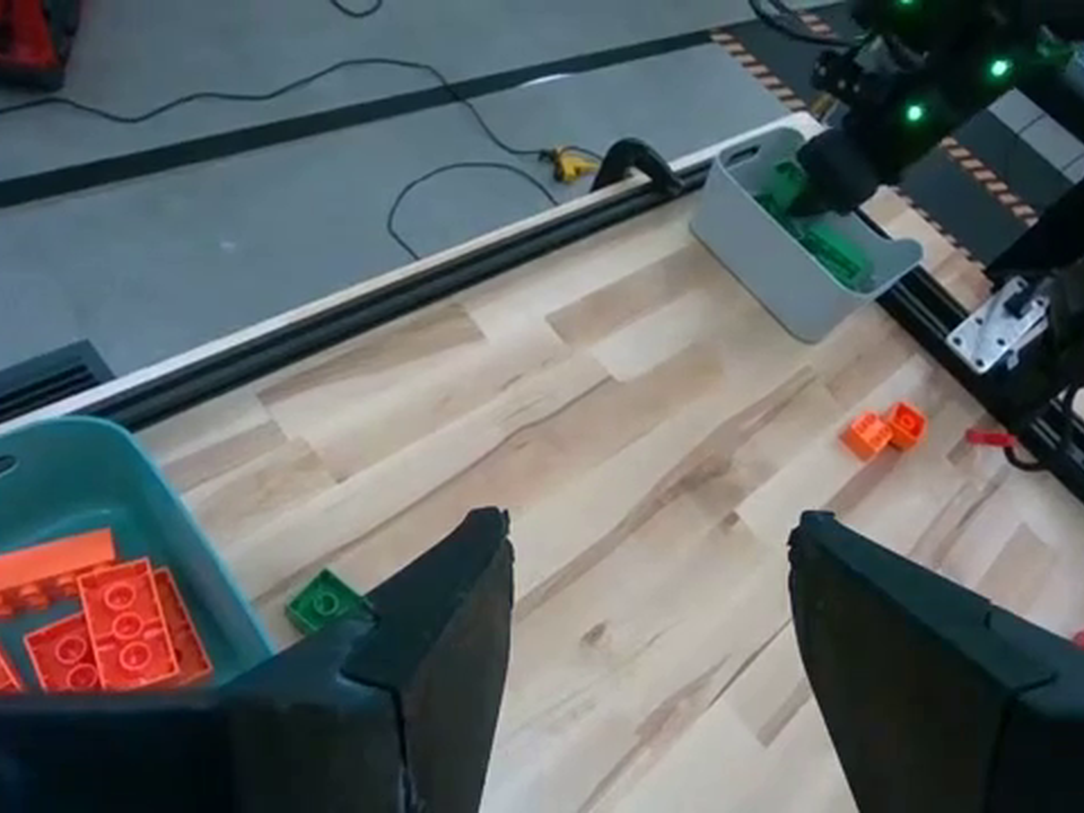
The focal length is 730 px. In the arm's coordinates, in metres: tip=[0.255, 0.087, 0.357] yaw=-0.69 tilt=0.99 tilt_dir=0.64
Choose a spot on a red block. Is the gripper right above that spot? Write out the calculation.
Red block: at (136, 658)
Going straight down, the gripper lands at: (385, 810)
Offset right in the picture: about -0.134 m
Offset up in the picture: about 0.059 m
Picture right, in the arm's axes = (cos(yaw), sin(yaw)) = (cos(-0.69), sin(-0.69)) = (0.771, -0.637)
Picture up, in the arm's axes = (-sin(yaw), cos(yaw)) = (0.637, 0.771)
Move = offset right * picture right + offset up * picture up = -0.134 * (0.771, -0.637) + 0.059 * (0.637, 0.771) = (-0.066, 0.131) m
Target = tip + move = (0.255, 0.087) + (-0.066, 0.131) = (0.189, 0.218) m
Length of the move = sqrt((-0.066)^2 + 0.131^2) = 0.147 m
Lined up (within 0.02 m)? 0.147 >= 0.02, so no
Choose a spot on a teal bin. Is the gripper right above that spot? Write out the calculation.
Teal bin: at (62, 477)
Going straight down, the gripper lands at: (385, 810)
Offset right in the picture: about -0.199 m
Offset up in the picture: about 0.150 m
Picture right, in the arm's axes = (cos(yaw), sin(yaw)) = (cos(-0.69), sin(-0.69)) = (0.771, -0.637)
Picture up, in the arm's axes = (-sin(yaw), cos(yaw)) = (0.637, 0.771)
Move = offset right * picture right + offset up * picture up = -0.199 * (0.771, -0.637) + 0.150 * (0.637, 0.771) = (-0.058, 0.242) m
Target = tip + move = (0.255, 0.087) + (-0.058, 0.242) = (0.197, 0.329) m
Length of the move = sqrt((-0.058)^2 + 0.242^2) = 0.249 m
Lined up (within 0.02 m)? 0.249 >= 0.02, so no
